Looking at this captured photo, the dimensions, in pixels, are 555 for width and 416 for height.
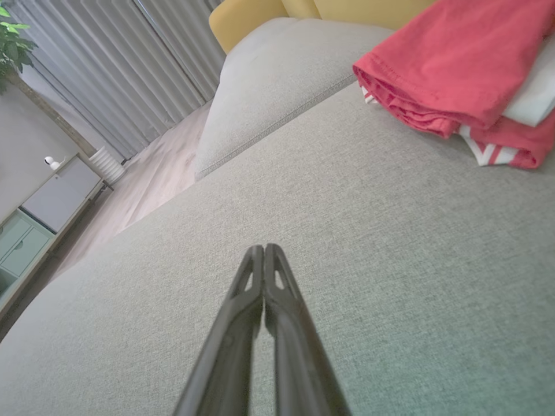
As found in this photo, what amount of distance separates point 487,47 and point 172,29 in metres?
3.826

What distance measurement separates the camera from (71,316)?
1.135ft

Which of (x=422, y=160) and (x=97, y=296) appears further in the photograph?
(x=97, y=296)

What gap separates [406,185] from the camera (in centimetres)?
20.7

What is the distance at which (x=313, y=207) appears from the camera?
0.238 metres

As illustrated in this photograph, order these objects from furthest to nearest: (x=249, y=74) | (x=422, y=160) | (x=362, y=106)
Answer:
(x=249, y=74) > (x=362, y=106) > (x=422, y=160)

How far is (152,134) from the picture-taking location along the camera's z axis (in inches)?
151.76

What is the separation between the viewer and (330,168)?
26.6 centimetres

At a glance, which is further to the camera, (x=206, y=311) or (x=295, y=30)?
(x=295, y=30)

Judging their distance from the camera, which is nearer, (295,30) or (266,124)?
(266,124)

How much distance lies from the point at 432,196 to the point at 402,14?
0.599 metres

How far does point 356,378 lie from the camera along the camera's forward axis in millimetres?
140

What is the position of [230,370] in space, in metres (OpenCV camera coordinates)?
(-0.010, 0.035, 0.058)

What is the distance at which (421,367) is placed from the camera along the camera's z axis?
5.17 inches

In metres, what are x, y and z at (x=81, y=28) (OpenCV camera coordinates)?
(-2.177, -2.000, 3.106)

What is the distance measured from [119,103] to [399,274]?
13.927 feet

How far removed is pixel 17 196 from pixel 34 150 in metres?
0.613

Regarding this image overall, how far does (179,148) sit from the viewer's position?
261.0 cm

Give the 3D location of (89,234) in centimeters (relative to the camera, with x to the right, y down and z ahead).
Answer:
(-156.2, 21.5, 224.9)

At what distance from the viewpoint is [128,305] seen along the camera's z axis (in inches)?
11.12

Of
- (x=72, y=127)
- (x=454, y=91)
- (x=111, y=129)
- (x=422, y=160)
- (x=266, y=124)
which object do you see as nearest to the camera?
(x=454, y=91)

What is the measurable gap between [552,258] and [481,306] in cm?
4.0

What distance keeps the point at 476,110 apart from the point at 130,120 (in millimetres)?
4249
